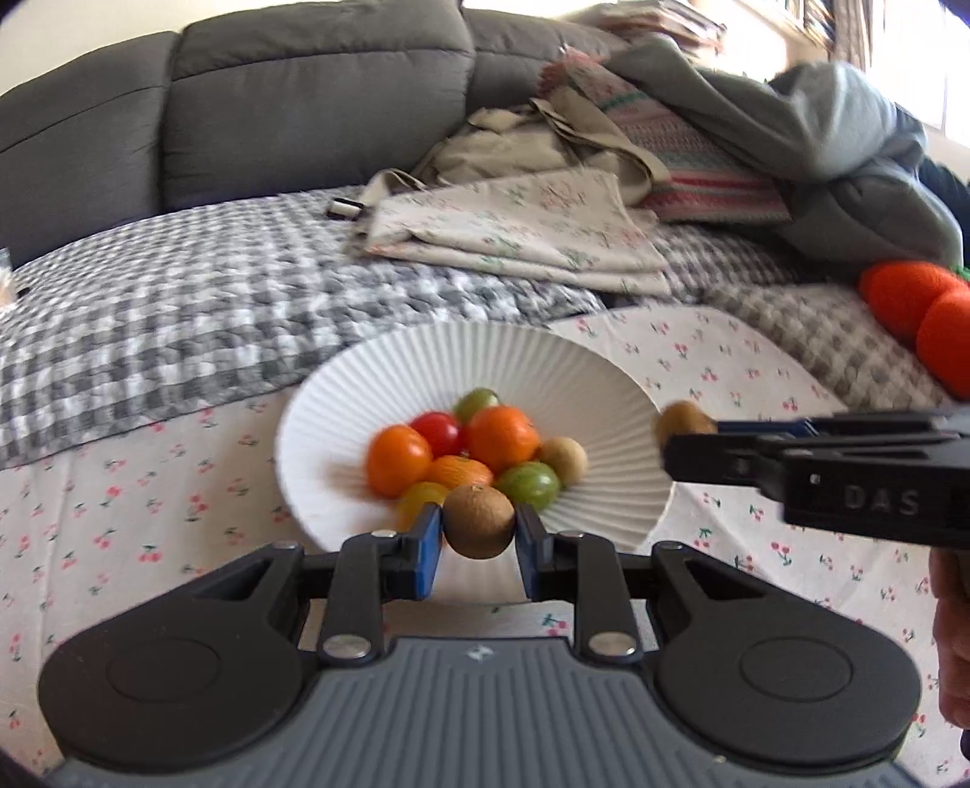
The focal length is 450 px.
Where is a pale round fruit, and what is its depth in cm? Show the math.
Location: (564, 461)
Edge pixels: (548, 439), (582, 479)
Apparent span = sqrt((582 - 548)**2 + (479 - 439)**2) = 52 px
Physical span ~ 2.9 cm
Distance = focal length * physical span / apparent span = 450 * 2.9 / 52 = 25.1 cm
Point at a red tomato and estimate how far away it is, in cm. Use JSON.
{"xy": [436, 430], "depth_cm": 24.3}
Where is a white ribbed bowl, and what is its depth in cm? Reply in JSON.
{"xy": [377, 377], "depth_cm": 28.8}
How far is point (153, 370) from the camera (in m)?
0.27
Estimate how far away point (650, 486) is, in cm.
21.9
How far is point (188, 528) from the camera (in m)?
0.21
